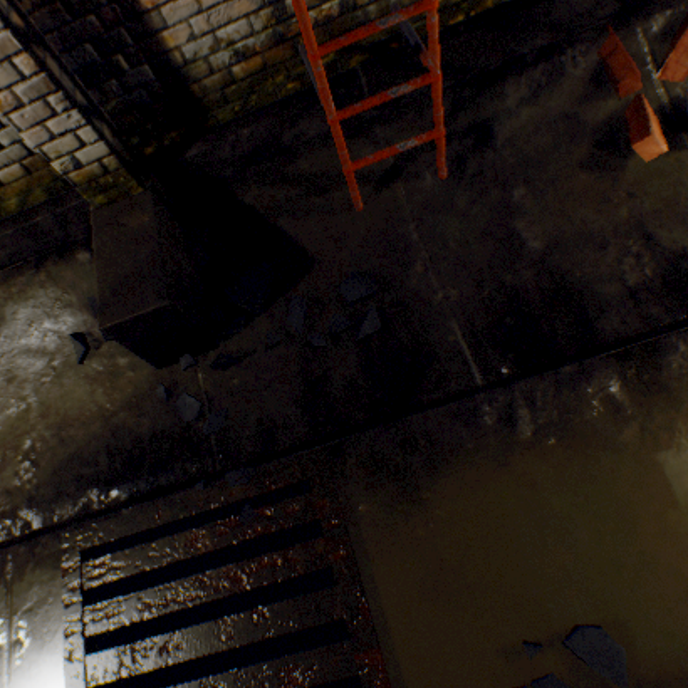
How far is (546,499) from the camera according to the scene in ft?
7.69

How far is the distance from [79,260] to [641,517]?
282 centimetres

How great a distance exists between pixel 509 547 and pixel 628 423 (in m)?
0.71

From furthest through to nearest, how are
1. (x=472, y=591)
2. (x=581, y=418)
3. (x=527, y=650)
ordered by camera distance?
(x=581, y=418) → (x=472, y=591) → (x=527, y=650)

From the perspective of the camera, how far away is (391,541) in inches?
93.9

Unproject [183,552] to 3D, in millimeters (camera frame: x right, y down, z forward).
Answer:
(-758, 962, 2494)

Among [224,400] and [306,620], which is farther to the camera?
[224,400]

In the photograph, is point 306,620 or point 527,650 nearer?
point 527,650

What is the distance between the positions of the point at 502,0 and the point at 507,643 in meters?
2.69

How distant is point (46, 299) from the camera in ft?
9.05

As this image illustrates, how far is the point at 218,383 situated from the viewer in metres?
2.64

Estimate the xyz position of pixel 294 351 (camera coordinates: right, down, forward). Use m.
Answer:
(-0.26, 0.03, 2.63)

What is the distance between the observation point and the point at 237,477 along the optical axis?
2.56m

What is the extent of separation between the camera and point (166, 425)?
103 inches

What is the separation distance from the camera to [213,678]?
228 centimetres

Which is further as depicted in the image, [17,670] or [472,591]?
[17,670]

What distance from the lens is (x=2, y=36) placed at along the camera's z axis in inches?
65.0

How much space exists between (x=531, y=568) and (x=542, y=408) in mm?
644

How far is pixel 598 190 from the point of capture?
8.50 ft

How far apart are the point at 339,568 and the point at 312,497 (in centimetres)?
31

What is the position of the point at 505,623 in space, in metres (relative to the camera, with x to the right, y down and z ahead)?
(0.59, 1.05, 2.21)

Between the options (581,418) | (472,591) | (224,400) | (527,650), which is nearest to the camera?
(527,650)

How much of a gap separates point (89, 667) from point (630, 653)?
2.18 metres
